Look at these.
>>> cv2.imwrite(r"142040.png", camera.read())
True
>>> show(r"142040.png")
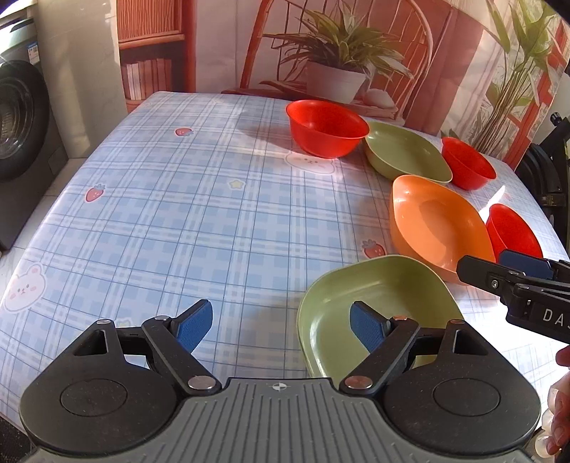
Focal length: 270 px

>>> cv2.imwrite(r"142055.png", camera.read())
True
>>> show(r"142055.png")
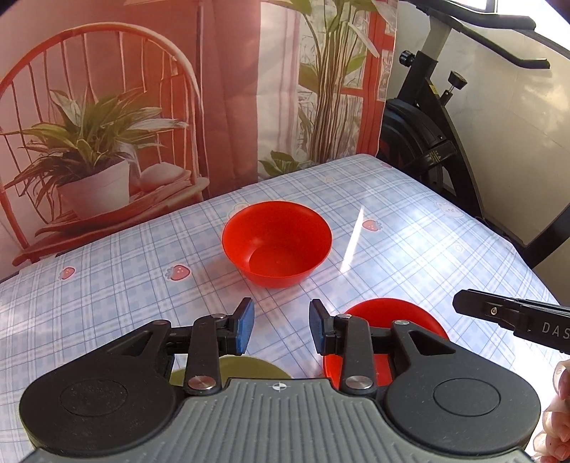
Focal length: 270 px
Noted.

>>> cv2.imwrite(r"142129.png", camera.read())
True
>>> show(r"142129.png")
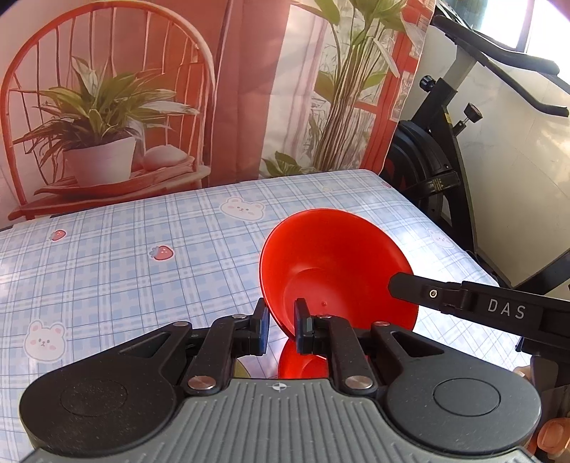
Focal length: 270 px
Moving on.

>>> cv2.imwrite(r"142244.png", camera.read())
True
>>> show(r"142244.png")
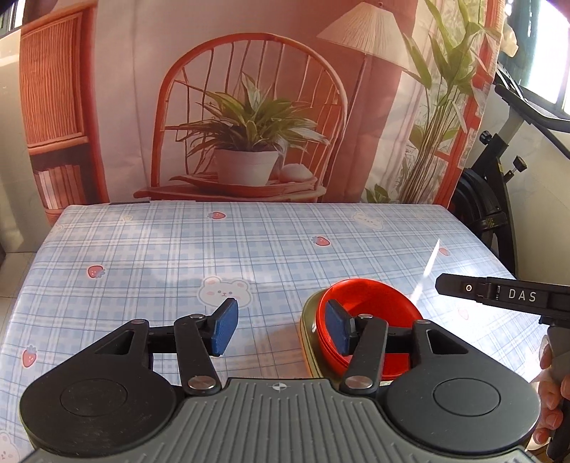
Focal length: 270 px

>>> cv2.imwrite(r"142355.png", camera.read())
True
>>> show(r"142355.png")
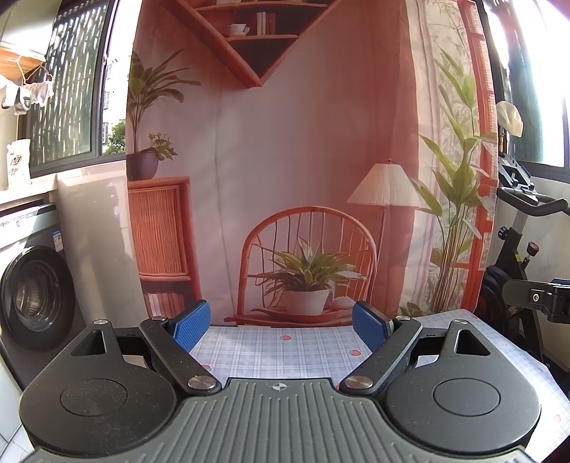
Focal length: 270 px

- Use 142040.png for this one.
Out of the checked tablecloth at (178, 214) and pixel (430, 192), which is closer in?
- The checked tablecloth at (178, 214)
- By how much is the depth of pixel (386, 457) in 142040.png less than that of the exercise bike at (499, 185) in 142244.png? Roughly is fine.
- 64cm
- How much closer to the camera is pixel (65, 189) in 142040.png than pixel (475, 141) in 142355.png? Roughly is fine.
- 42cm
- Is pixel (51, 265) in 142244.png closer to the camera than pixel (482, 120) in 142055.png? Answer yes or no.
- Yes
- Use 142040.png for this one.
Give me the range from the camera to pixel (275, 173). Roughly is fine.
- About 32cm
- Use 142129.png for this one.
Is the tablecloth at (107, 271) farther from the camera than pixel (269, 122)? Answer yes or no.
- No
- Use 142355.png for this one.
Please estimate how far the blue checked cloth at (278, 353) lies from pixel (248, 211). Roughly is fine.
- About 38cm
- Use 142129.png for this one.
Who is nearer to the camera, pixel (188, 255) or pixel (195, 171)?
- Pixel (188, 255)
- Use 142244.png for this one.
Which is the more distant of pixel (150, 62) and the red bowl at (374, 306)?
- Pixel (150, 62)
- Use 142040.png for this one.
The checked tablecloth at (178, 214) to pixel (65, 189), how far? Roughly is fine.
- About 18cm
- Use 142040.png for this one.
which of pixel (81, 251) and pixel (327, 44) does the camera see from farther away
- Pixel (327, 44)
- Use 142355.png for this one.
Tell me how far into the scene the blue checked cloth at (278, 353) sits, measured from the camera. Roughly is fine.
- About 61cm
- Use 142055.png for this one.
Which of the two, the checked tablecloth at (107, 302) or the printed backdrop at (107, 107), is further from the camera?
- The printed backdrop
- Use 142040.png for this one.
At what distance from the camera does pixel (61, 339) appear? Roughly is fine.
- About 16cm
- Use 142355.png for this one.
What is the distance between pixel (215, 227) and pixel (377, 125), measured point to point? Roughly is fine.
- About 54cm
